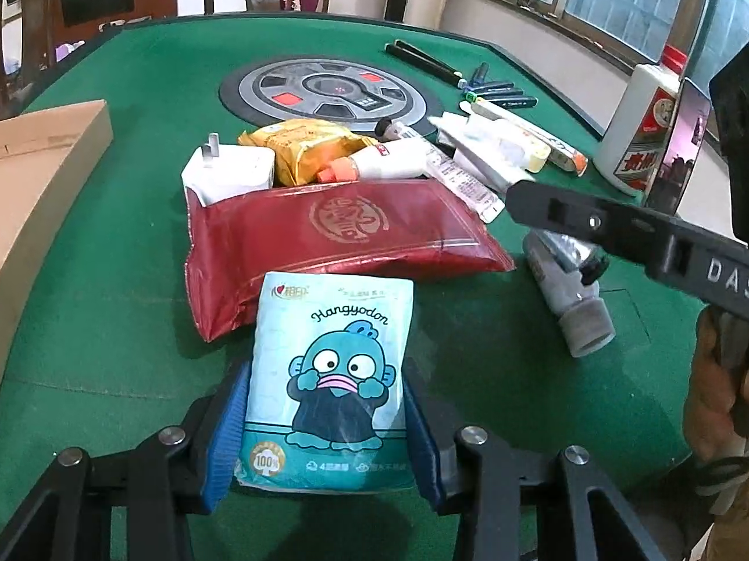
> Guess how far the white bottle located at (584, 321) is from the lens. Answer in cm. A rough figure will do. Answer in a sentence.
In camera coordinates, the white bottle located at (584, 321) has a depth of 15 centimetres.
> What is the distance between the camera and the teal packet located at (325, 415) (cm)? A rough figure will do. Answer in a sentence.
From where the picture was taken, the teal packet located at (325, 415) is about 10 centimetres away.
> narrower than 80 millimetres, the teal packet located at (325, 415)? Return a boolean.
True
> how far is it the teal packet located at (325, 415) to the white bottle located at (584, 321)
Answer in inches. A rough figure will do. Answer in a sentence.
A string stretched from the teal packet located at (325, 415) to the white bottle located at (584, 321) would measure 6 inches.
